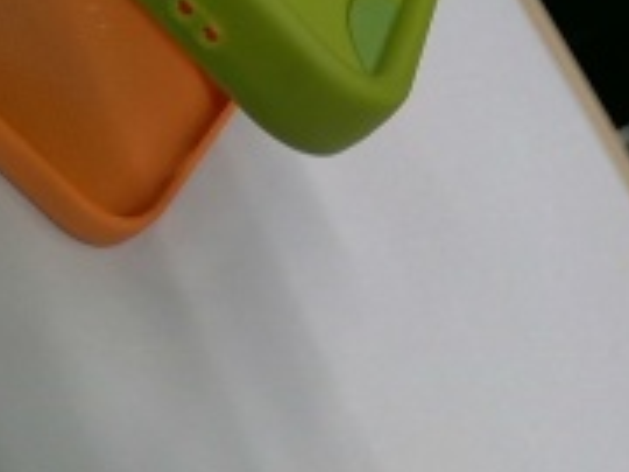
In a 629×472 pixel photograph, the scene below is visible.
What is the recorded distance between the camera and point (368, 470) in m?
0.193

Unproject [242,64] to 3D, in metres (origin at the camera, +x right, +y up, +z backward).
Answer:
(-0.009, 0.021, -0.091)

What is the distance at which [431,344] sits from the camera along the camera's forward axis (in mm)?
230

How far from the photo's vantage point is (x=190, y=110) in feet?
0.634

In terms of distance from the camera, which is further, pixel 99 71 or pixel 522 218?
pixel 522 218

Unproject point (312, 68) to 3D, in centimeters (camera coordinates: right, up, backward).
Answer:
(0.0, 2.0, -9.2)

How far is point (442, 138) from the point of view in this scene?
0.284 metres

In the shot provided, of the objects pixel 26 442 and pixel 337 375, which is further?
pixel 337 375

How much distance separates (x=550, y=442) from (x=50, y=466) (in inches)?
6.68

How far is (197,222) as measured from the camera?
7.25 inches

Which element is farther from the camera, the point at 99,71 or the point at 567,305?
the point at 567,305

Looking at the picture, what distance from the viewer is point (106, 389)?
0.150m

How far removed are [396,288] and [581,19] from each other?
57.94 inches

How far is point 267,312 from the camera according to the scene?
0.189 meters

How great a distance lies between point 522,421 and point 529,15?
235 millimetres

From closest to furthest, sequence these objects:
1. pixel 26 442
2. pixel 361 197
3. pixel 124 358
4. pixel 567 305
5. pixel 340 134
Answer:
pixel 340 134 → pixel 26 442 → pixel 124 358 → pixel 361 197 → pixel 567 305

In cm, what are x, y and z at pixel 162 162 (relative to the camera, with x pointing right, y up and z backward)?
(-3.7, 1.8, -17.9)

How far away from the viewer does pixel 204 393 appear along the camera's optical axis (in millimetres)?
167

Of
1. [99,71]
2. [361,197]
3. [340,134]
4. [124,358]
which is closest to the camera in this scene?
[340,134]

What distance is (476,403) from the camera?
23.5cm

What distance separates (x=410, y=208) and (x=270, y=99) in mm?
162

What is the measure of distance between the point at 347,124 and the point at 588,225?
10.57 inches
